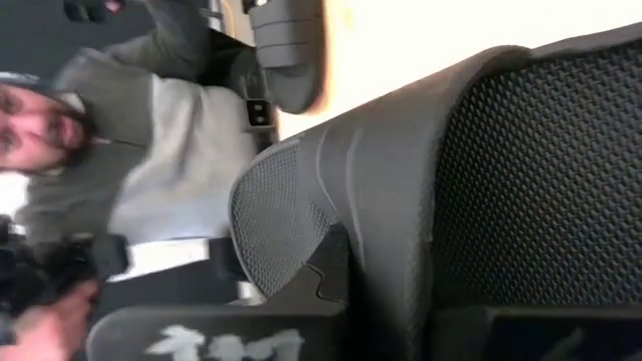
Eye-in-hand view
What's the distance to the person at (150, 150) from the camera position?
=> 741 millimeters.
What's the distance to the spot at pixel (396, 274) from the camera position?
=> 68 millimeters.
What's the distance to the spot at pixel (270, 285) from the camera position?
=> 159 millimeters.
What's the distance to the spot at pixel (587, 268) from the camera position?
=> 91 millimeters.
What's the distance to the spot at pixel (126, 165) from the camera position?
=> 716 millimeters.
